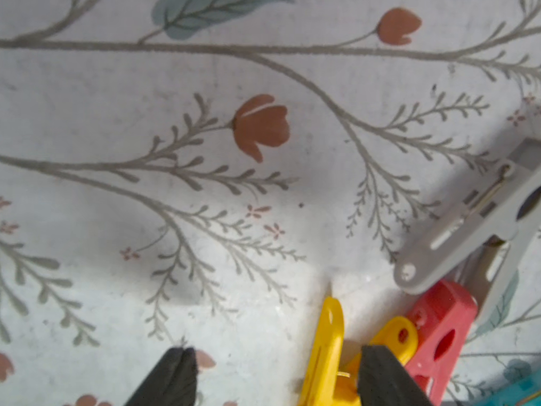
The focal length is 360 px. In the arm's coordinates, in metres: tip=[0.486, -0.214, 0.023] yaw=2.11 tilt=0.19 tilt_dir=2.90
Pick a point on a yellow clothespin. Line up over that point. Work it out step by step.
Yellow clothespin: at (325, 380)
Where the gripper would land: (278, 308)
Error right in the image ~ 0.013 m
Error up in the image ~ -0.014 m
Image right, in the arm's axes = (cos(yaw), sin(yaw)) = (cos(2.11), sin(2.11)) = (-0.513, 0.858)
Image up, in the arm's axes = (-sin(yaw), cos(yaw)) = (-0.858, -0.513)
Move = error right * image right + error up * image up = 0.013 * (-0.513, 0.858) + (-0.014) * (-0.858, -0.513) = (0.005, 0.018) m
Goal = tip + move = (0.486, -0.214) + (0.005, 0.018) = (0.491, -0.196) m
Distance to move = sqrt(0.005**2 + 0.018**2) = 0.019 m
Lined up before the move (within 0.02 m)? 0.019 < 0.02, so yes
